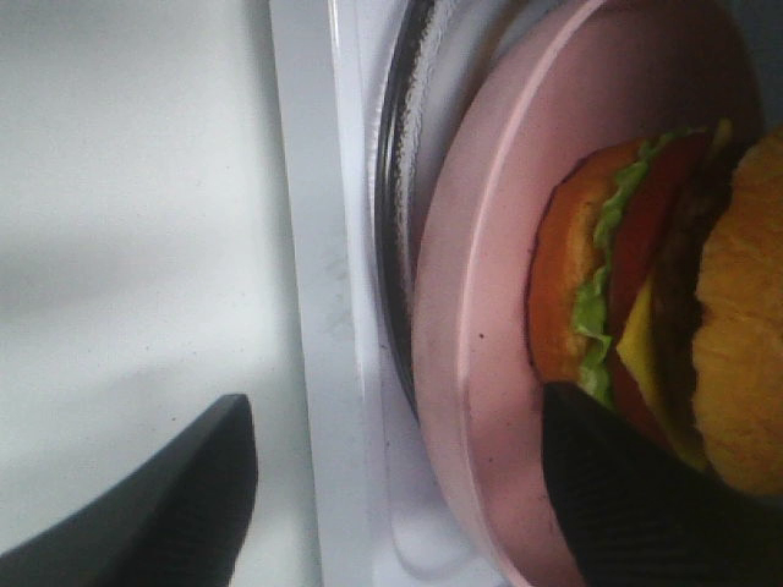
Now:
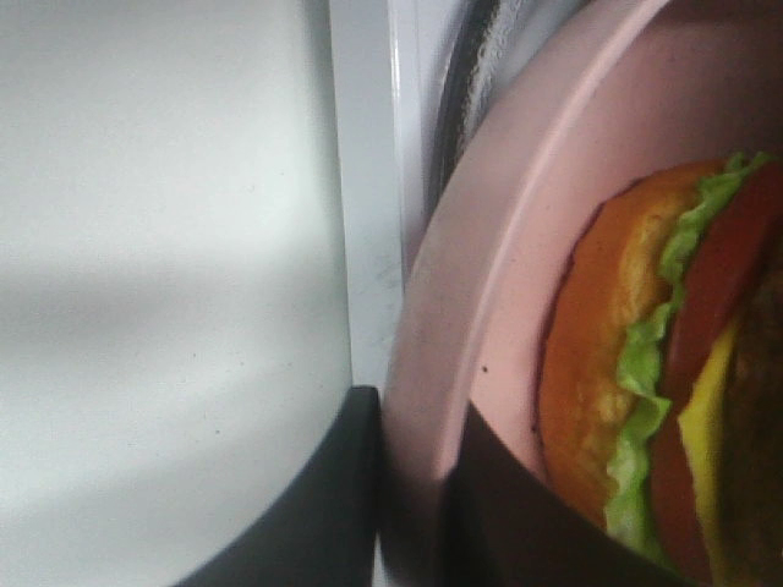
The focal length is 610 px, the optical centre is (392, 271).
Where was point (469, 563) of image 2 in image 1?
on the gripper
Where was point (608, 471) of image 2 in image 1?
moved
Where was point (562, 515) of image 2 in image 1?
on the gripper
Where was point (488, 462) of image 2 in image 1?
on the gripper
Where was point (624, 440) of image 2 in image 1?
moved
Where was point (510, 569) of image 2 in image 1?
on the gripper
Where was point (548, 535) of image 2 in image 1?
on the gripper
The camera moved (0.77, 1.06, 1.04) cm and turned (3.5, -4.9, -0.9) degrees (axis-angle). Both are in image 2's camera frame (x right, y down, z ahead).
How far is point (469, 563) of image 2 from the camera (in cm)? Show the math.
Match in image 1: it moves with the camera, so can't triangulate
Depth ~ 7.3 cm
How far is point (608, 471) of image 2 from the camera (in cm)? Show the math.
Match in image 1: it moved, so can't triangulate
Depth ~ 13.5 cm
